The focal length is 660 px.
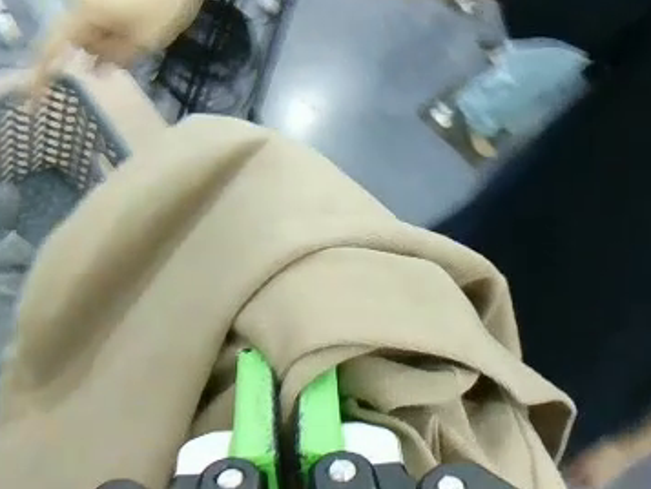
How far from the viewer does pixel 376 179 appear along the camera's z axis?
6.668ft

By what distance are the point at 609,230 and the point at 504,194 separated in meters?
0.129

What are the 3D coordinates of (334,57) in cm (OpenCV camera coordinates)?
(2.2, -65.4, 227.6)

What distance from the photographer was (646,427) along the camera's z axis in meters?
0.668

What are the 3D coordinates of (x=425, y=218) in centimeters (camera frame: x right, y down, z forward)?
(30.7, -8.1, 203.2)

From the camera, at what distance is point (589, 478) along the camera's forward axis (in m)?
0.746

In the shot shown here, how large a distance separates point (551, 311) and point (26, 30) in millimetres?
1808

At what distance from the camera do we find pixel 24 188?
2.019ft

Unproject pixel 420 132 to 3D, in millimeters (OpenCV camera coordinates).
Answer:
(320, -384, 2235)

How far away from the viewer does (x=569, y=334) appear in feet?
2.029

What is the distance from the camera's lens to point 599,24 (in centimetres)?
50.6

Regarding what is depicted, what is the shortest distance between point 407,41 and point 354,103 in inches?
19.58

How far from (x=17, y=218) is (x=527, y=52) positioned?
5.637ft

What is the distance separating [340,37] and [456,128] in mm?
544

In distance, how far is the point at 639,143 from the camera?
1.700 ft

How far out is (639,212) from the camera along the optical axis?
0.532 metres

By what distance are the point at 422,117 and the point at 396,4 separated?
25.35 inches

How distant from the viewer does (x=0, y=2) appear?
6.062 feet
